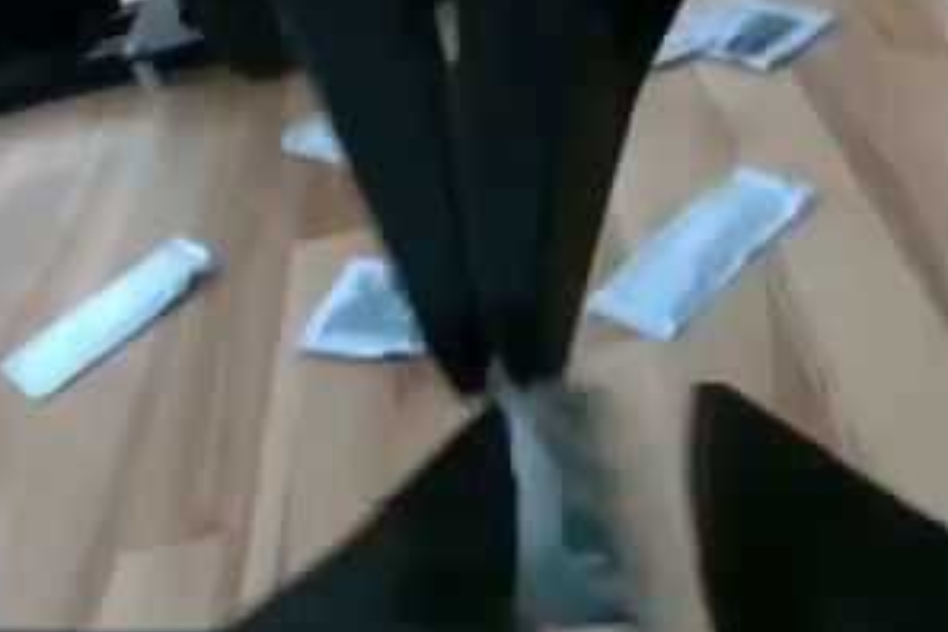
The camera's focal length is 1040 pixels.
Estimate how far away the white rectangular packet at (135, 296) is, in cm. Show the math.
Real size ≈ 9.2 cm
Endpoints: (16, 386), (202, 246)
Size in pixels = sqrt((202 - 16)^2 + (386 - 246)^2) = 233 px
Distance from the camera = focal length * real size / size in pixels = 1040 * 9.2 / 233 = 41.1 cm
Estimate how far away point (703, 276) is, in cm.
36.5
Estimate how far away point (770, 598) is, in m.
0.079
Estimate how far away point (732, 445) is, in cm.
8.9
